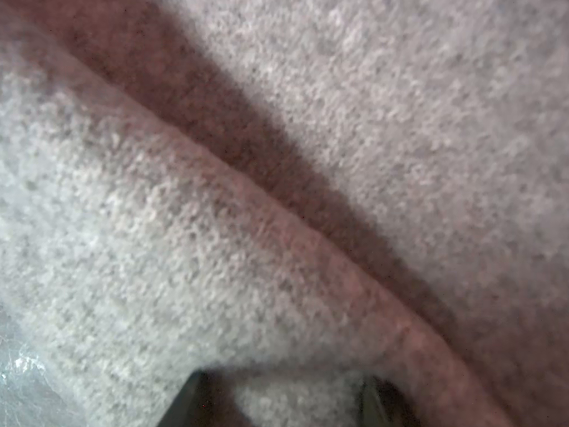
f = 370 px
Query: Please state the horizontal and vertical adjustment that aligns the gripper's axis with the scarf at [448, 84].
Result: 4 cm right; 7 cm up
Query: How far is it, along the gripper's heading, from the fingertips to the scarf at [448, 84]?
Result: Around 3 cm
